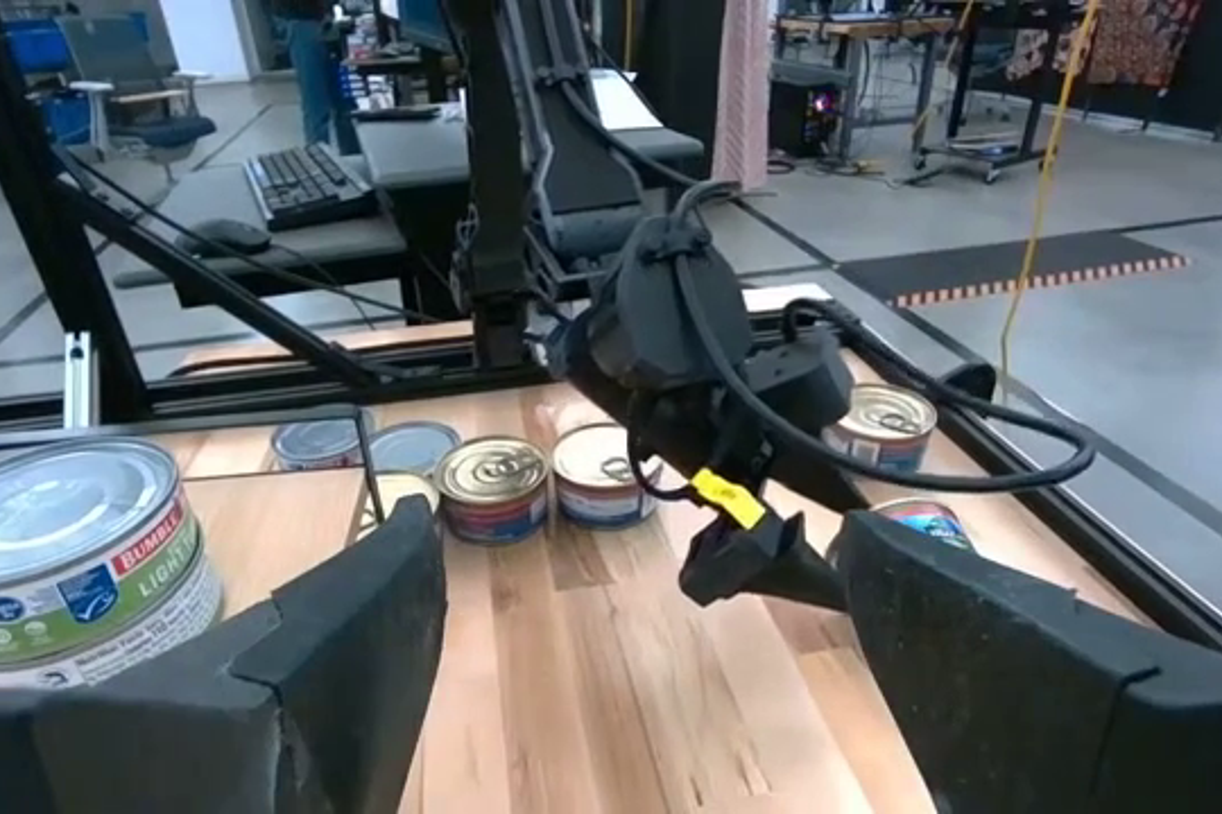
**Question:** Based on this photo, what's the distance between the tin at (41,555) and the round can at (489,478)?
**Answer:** approx. 12.9 inches

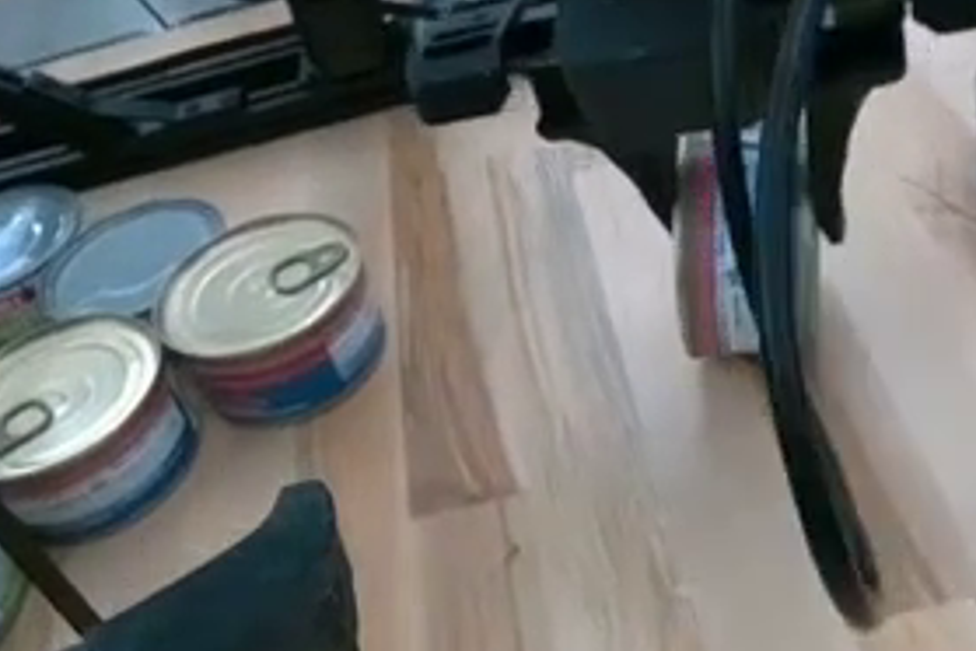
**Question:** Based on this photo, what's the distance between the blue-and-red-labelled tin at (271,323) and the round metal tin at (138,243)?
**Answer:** approx. 4.6 inches

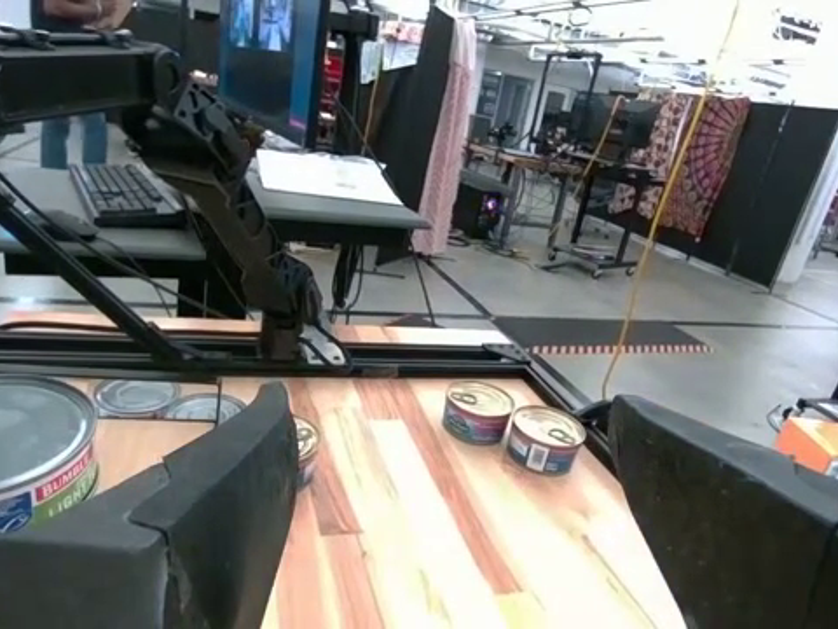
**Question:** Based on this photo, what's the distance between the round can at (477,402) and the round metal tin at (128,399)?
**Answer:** approx. 15.3 inches

